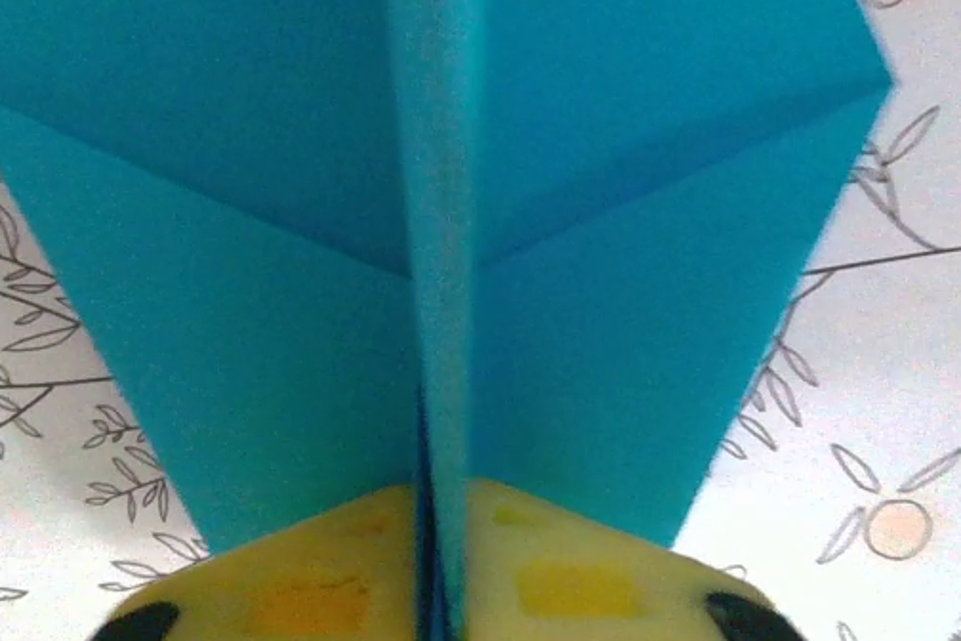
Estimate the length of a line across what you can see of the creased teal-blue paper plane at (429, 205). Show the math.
Real size ~ 9.8 cm
Edges: (21, 205), (832, 205)
Size in the image = 832 - 21 = 811 px
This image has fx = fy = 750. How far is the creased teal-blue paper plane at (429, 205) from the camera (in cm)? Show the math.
Distance from the camera = focal length * real size / size in the image = 750 * 9.8 / 811 = 9.1 cm
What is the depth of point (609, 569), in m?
0.070
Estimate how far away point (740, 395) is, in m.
0.095
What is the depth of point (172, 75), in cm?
8.4
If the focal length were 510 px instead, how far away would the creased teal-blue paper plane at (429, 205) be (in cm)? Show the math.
Distance from the camera = focal length * real size / size in the image = 510 * 9.8 / 811 = 6.2 cm
